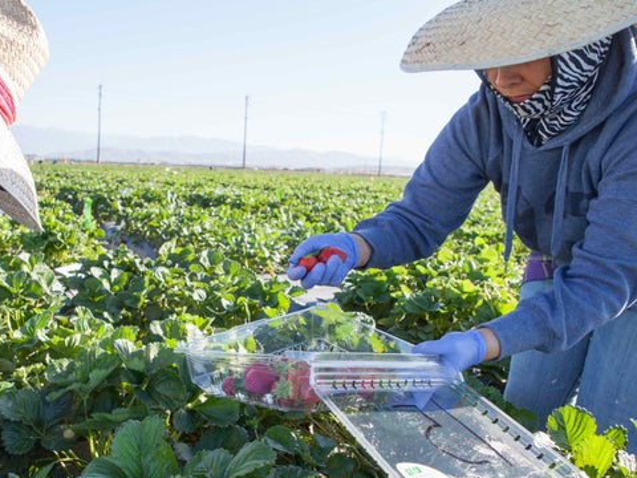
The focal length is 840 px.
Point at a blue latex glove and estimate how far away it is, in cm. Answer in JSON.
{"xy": [328, 267], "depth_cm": 123.7}
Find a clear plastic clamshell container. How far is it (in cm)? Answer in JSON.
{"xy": [392, 412], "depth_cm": 95.4}
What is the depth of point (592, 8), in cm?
94.1
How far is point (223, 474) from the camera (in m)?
0.878
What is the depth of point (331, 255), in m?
1.257
